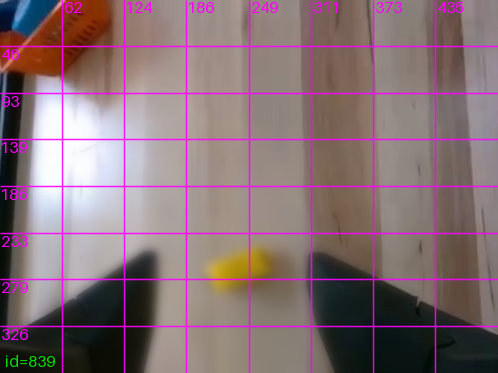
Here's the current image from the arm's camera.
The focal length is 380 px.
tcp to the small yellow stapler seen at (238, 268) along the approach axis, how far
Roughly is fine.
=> 0.11 m
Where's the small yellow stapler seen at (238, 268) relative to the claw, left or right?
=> Right
